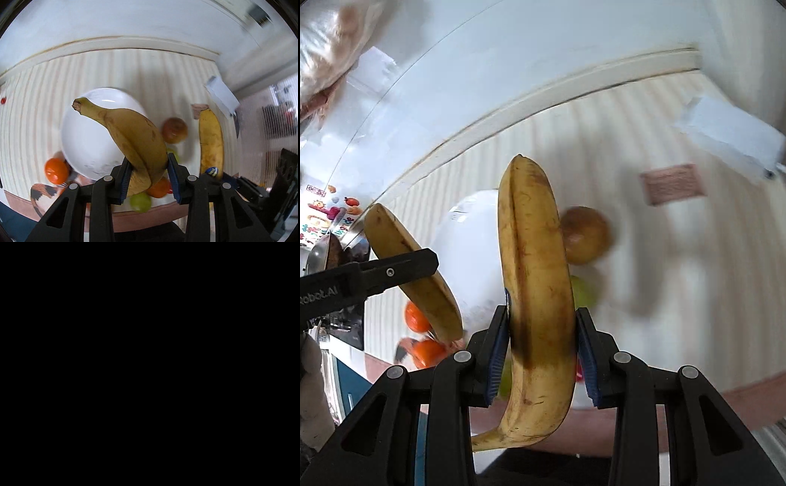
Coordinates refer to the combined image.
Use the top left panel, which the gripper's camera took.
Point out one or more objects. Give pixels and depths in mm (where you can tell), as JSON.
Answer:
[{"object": "striped tablecloth", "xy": [167, 75], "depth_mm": 358}, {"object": "white wall", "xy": [138, 23]}, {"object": "white plate", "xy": [86, 134], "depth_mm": 257}, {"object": "brownish round fruit", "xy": [174, 129], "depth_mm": 267}, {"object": "green fruit", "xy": [140, 203], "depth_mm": 216}, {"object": "orange fruit", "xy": [55, 170], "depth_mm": 185}]

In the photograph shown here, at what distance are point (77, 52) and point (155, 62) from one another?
267 millimetres

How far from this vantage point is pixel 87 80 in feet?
0.969

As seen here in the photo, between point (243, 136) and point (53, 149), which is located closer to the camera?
point (53, 149)

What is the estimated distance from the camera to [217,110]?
37.9 cm

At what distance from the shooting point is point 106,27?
237 millimetres

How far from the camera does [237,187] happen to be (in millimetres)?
131

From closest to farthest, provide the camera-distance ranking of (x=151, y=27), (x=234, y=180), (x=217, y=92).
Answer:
(x=234, y=180) < (x=151, y=27) < (x=217, y=92)

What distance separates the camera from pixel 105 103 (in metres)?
0.277

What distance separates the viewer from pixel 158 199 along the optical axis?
10.44 inches

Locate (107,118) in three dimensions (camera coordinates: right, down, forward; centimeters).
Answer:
(-3.3, -0.2, 9.2)

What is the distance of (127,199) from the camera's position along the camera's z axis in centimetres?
24.7

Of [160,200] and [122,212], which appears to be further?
[160,200]

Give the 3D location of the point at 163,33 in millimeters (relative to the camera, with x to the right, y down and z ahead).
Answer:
(46, -276, 297)

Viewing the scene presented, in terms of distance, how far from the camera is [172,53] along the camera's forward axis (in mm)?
388

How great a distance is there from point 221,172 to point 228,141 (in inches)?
10.96

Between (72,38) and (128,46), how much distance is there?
0.184 metres

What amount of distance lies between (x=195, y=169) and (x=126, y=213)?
0.232 m
